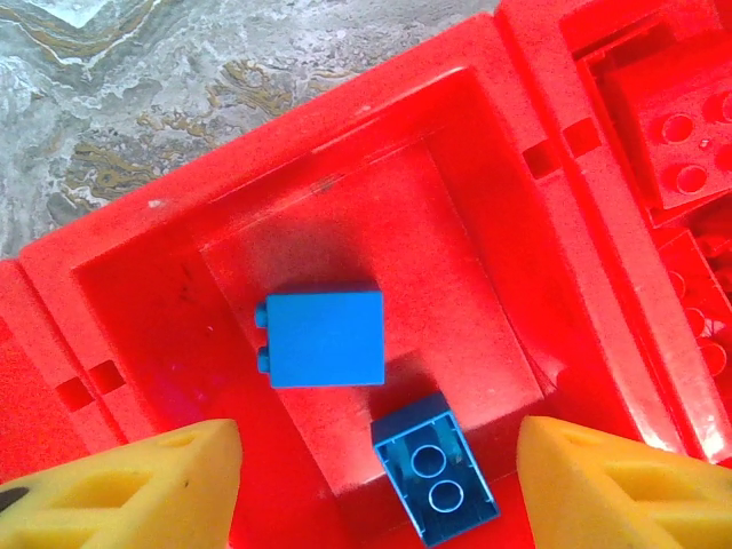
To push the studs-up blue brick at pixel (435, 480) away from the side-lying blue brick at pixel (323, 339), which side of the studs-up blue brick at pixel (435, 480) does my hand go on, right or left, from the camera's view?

Left.

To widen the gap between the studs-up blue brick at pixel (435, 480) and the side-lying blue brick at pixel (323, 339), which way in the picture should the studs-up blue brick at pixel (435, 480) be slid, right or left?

Right.

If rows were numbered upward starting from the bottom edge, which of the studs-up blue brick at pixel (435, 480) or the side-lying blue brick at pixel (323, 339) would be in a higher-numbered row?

The side-lying blue brick.

